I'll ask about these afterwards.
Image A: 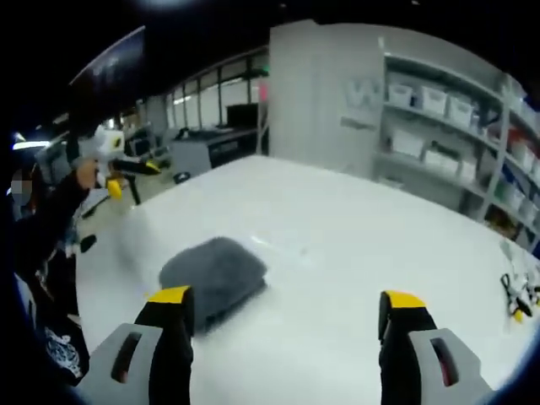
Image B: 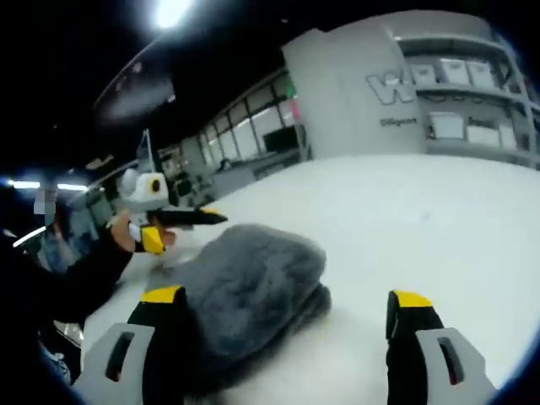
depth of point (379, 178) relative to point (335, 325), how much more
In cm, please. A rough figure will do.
32
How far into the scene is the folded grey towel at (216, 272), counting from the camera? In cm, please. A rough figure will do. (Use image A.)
29
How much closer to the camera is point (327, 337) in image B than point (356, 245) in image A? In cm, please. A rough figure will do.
31
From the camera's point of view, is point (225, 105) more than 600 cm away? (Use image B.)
no
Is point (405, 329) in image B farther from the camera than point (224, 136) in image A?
no
